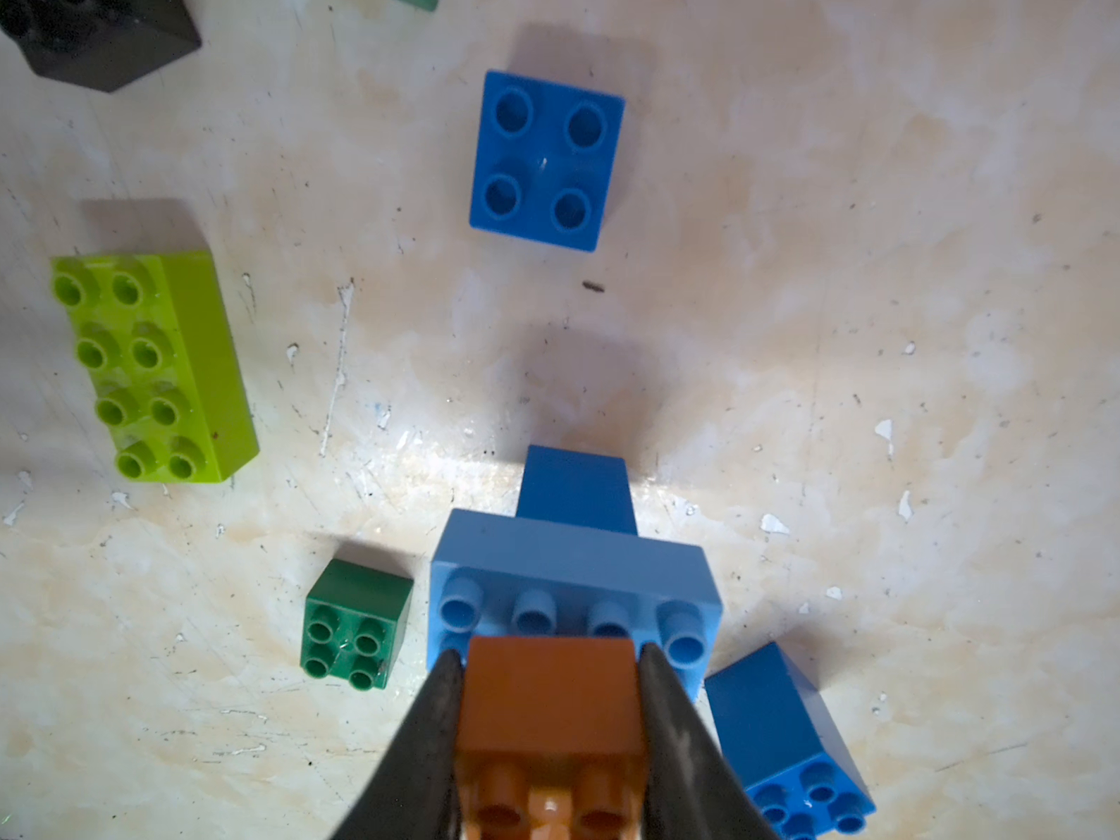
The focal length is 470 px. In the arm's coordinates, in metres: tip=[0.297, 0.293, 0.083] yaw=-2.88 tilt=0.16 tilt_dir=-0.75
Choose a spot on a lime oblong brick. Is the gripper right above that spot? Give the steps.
Lime oblong brick: pixel (144, 303)
Spot straight below the gripper: (548, 673)
Offset right in the picture: about -0.109 m
Offset up in the picture: about 0.061 m
Picture right, in the arm's axes = (cos(yaw), sin(yaw)) = (cos(-2.88), sin(-2.88)) = (-0.966, -0.259)
Picture up, in the arm's axes = (-sin(yaw), cos(yaw)) = (0.259, -0.966)
Move = offset right * picture right + offset up * picture up = -0.109 * (-0.966, -0.259) + 0.061 * (0.259, -0.966) = (0.121, -0.031) m
New position = tip + move = (0.297, 0.293) + (0.121, -0.031) = (0.418, 0.262) m
Distance to move = sqrt(0.121^2 + (-0.031)^2) = 0.125 m
Lined up (within 0.02 m)? 0.125 >= 0.02, so no
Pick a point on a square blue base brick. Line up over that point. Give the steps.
Square blue base brick: pixel (548, 127)
Spot straight below the gripper: (548, 673)
Offset right in the picture: about -0.004 m
Offset up in the picture: about 0.098 m
Picture right, in the arm's axes = (cos(yaw), sin(yaw)) = (cos(-2.88), sin(-2.88)) = (-0.966, -0.259)
Picture up, in the arm's axes = (-sin(yaw), cos(yaw)) = (0.259, -0.966)
Move = offset right * picture right + offset up * picture up = -0.004 * (-0.966, -0.259) + 0.098 * (0.259, -0.966) = (0.029, -0.094) m
New position = tip + move = (0.297, 0.293) + (0.029, -0.094) = (0.326, 0.199) m
Distance to move = sqrt(0.029^2 + (-0.094)^2) = 0.098 m
Already lined up (within 0.02 m)? 0.098 >= 0.02, so no
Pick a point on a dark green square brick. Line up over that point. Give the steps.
Dark green square brick: pixel (356, 600)
Spot straight below the gripper: (548, 673)
Offset right in the picture: about -0.071 m
Offset up in the picture: about -0.035 m (as if seen from straight overhead; perspective puts the point's pixel above the landing spot)
Picture right, in the arm's axes = (cos(yaw), sin(yaw)) = (cos(-2.88), sin(-2.88)) = (-0.966, -0.259)
Picture up, in the arm's axes = (-sin(yaw), cos(yaw)) = (0.259, -0.966)
Move = offset right * picture right + offset up * picture up = -0.071 * (-0.966, -0.259) + (-0.035) * (0.259, -0.966) = (0.060, 0.052) m
New position = tip + move = (0.297, 0.293) + (0.060, 0.052) = (0.357, 0.345) m
Distance to move = sqrt(0.060^2 + 0.052^2) = 0.079 m
Already lined up (within 0.02 m)? 0.079 >= 0.02, so no
